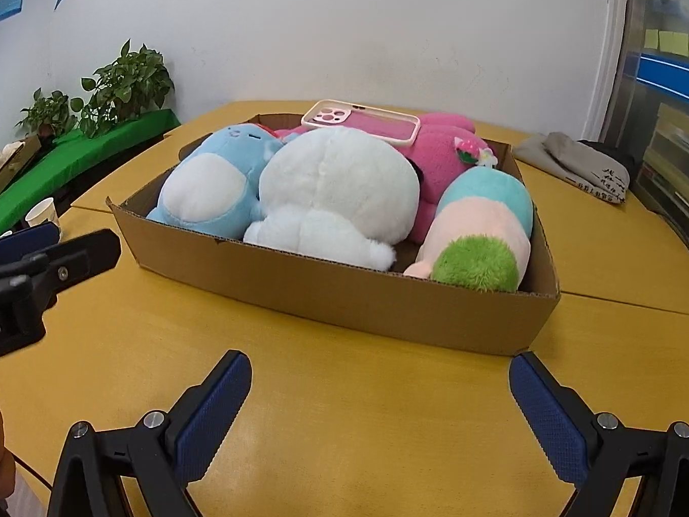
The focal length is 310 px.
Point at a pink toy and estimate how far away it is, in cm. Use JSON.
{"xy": [434, 151], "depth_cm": 35.1}
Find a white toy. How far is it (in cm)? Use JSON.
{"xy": [341, 171], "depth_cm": 25.7}
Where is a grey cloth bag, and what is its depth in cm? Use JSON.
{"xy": [583, 167], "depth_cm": 60.9}
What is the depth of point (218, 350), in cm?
24.1
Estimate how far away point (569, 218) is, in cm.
47.5
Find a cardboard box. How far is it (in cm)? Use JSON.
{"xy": [391, 304], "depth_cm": 23.3}
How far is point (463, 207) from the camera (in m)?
0.251
